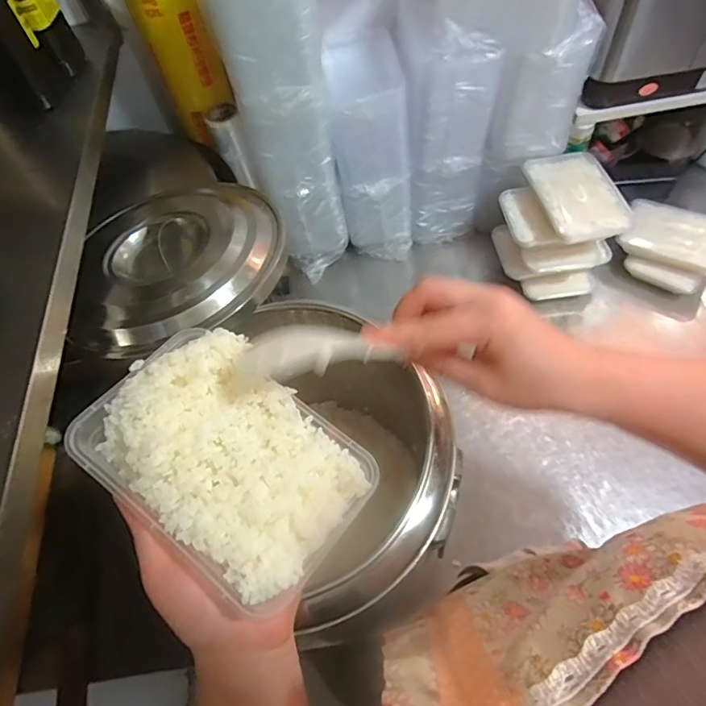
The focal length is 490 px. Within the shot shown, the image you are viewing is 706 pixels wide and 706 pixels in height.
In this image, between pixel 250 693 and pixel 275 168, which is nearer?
pixel 250 693

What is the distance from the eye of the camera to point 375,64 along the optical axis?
2.473 feet

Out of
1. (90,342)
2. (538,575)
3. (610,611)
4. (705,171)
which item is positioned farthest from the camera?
(705,171)

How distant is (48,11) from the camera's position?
56.1 cm

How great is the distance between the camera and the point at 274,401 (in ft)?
1.020

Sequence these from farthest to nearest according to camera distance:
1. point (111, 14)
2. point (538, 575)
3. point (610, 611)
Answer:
1. point (111, 14)
2. point (538, 575)
3. point (610, 611)

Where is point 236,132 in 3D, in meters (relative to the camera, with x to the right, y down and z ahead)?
(-0.169, -0.320, 0.710)

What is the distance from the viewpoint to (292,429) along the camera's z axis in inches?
12.00

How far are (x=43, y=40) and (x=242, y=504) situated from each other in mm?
604

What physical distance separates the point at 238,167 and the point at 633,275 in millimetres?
670

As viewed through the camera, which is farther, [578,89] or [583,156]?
[583,156]

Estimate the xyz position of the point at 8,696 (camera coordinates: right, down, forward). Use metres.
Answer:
(-0.417, 0.416, 0.592)

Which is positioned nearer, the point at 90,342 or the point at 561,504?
the point at 90,342

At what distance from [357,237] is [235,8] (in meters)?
0.423

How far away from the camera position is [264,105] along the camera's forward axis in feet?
2.084

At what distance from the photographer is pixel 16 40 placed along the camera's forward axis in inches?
20.87

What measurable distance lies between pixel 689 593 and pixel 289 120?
2.132 ft

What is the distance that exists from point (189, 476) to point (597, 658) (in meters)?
0.222

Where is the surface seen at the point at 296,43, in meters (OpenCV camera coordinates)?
(-0.066, -0.366, 0.578)

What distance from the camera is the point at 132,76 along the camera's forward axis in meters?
0.800

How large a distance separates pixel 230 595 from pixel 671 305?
825 mm

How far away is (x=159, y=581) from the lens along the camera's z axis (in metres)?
0.280

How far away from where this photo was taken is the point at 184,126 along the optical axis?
30.03 inches
